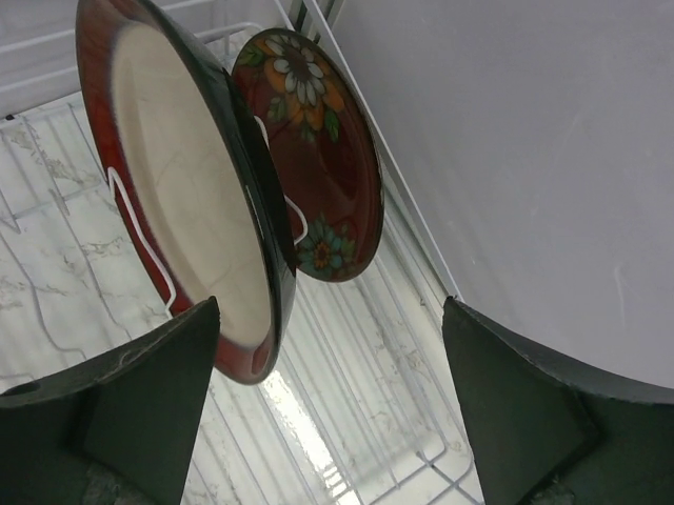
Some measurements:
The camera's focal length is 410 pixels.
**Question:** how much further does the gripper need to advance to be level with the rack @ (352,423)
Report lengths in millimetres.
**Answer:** 31mm

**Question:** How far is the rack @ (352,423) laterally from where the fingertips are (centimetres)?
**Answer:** right: 1.6cm

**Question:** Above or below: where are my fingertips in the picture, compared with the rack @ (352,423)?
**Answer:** above

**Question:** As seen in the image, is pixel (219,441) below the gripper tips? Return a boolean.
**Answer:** true

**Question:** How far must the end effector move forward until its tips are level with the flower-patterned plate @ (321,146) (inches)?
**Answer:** 5.1in

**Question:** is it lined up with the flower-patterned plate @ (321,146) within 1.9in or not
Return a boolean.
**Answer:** true

